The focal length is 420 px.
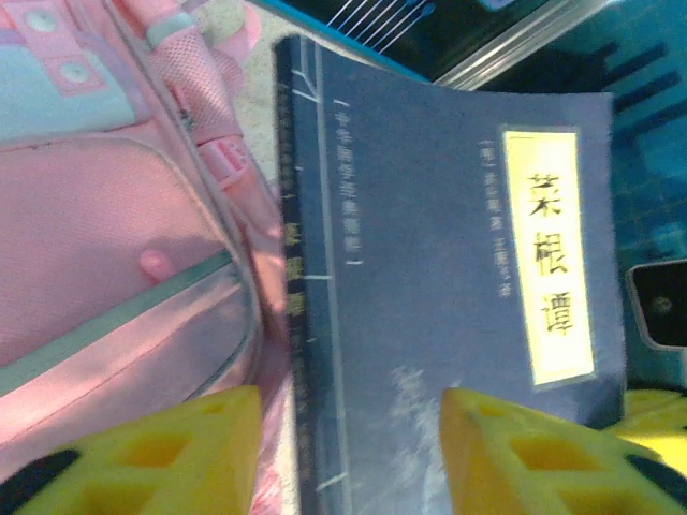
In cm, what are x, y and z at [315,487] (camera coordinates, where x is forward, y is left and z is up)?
(10.4, 0.7, -5.8)

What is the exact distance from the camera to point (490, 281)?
139 millimetres

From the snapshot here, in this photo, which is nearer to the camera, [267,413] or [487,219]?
[487,219]

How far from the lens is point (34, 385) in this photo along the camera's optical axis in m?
0.163

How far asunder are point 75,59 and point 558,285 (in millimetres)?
284

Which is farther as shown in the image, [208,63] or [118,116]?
[208,63]

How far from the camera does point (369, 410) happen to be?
0.113 meters

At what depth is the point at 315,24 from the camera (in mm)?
548

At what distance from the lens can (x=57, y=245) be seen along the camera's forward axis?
195 millimetres

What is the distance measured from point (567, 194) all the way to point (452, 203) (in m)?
0.052

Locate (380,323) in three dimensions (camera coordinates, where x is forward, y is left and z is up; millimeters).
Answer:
(118, -10, -19)

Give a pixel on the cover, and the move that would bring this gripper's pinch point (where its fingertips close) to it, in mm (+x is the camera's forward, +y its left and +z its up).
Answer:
[451,268], offset (40, -33, 30)

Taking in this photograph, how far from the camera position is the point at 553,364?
147mm

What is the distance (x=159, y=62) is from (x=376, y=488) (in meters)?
0.298

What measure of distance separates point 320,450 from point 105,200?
0.585 feet

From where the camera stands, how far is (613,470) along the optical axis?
59 mm

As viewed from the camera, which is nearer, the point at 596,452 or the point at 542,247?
the point at 596,452

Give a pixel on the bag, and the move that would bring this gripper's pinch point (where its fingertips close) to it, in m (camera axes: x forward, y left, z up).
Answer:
[117, 236], offset (0.119, 0.117, 0.045)

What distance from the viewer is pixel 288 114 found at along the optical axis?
11.0cm
